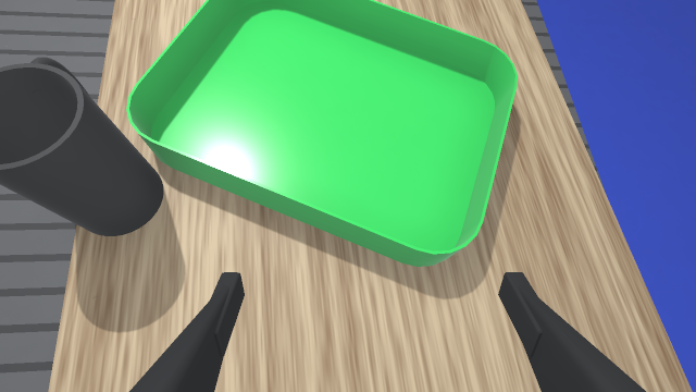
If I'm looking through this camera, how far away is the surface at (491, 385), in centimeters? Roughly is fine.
25 cm
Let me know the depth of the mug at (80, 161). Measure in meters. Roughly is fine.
0.19 m
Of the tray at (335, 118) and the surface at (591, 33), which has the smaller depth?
the tray at (335, 118)
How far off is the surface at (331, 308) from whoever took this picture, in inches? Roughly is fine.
10 in
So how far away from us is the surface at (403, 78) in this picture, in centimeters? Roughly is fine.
36 cm
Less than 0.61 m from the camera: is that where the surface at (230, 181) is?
yes
